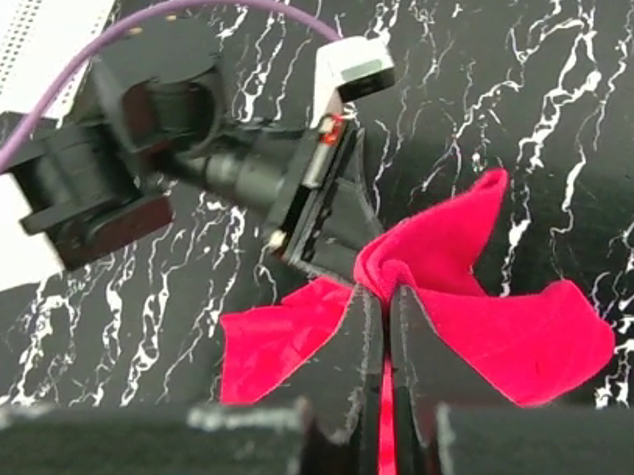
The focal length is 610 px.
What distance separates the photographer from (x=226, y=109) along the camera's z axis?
39.2cm

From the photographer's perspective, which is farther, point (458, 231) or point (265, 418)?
point (458, 231)

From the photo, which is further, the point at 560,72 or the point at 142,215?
the point at 560,72

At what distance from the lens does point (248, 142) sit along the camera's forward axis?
1.361 ft

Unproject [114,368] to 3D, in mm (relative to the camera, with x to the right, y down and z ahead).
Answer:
(-212, 138, 680)

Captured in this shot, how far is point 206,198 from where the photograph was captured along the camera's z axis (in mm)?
682

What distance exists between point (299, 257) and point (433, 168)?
0.240 metres

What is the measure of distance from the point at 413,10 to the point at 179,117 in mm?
356

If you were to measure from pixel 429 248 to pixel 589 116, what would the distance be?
17.25 inches

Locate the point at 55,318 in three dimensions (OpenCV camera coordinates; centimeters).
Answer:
(-28.9, 9.0, 72.4)

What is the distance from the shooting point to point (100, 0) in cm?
78.4

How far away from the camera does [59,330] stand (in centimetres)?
71.8

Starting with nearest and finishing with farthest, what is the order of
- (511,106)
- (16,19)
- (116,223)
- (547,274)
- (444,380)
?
(444,380) < (116,223) < (547,274) < (511,106) < (16,19)

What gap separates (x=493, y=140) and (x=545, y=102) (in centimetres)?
6.3

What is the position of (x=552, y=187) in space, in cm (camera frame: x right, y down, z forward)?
(21.7, -4.6, 54.1)

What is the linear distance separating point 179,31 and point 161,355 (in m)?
0.391

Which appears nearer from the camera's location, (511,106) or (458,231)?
(458,231)

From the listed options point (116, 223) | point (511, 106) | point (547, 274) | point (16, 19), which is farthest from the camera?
point (16, 19)

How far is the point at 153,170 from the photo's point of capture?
0.411m

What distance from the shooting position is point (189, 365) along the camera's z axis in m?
0.647

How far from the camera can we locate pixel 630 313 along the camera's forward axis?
0.494 m

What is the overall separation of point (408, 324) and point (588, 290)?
0.456 metres

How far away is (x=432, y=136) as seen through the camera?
597mm
